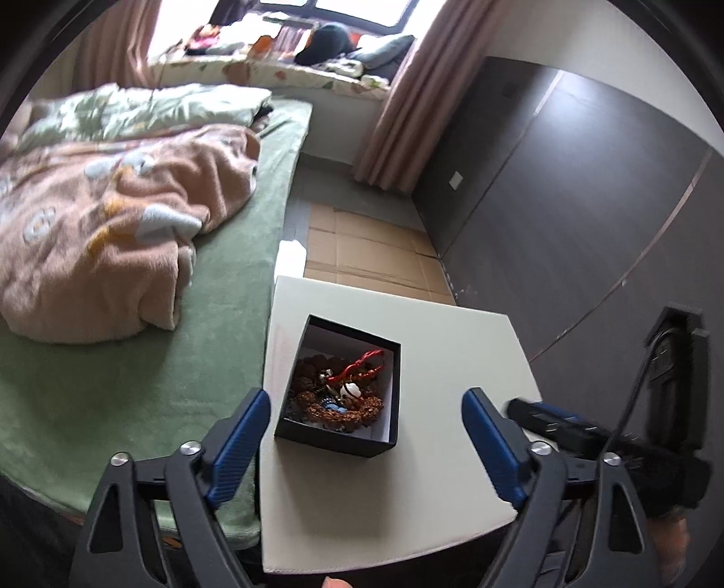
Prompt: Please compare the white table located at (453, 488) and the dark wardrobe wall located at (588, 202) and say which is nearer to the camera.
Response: white table

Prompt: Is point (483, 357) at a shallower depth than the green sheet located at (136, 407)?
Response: no

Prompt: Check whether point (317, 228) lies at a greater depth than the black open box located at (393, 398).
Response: yes

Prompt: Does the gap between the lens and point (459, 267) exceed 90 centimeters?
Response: yes

